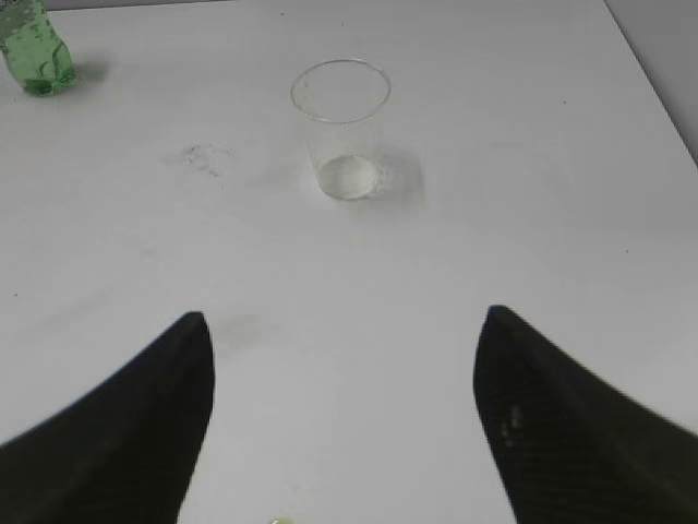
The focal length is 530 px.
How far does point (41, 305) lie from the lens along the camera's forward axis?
39.3 centimetres

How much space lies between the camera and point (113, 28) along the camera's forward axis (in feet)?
2.042

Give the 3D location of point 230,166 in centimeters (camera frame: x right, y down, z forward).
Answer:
(-10.7, -6.7, 47.4)

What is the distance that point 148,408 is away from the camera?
0.082 meters

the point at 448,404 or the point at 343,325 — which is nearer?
the point at 448,404

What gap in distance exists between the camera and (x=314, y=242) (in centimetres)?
41.5

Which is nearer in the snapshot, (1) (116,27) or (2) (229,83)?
(2) (229,83)

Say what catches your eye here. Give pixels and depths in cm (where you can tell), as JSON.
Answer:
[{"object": "green soda bottle", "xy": [35, 49], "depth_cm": 52.5}, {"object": "transparent cup", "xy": [344, 131]}]

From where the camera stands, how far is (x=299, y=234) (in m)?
0.422

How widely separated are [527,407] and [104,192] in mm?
445

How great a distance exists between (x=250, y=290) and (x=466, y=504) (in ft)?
0.651

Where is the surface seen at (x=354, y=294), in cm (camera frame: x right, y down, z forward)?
(0.3, 3.7, 38.5)

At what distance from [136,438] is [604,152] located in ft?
1.525

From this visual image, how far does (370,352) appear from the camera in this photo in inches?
14.04

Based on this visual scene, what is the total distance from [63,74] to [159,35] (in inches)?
4.52

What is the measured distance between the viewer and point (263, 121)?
1.669ft

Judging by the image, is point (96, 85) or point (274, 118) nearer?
point (274, 118)

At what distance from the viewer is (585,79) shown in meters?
0.519
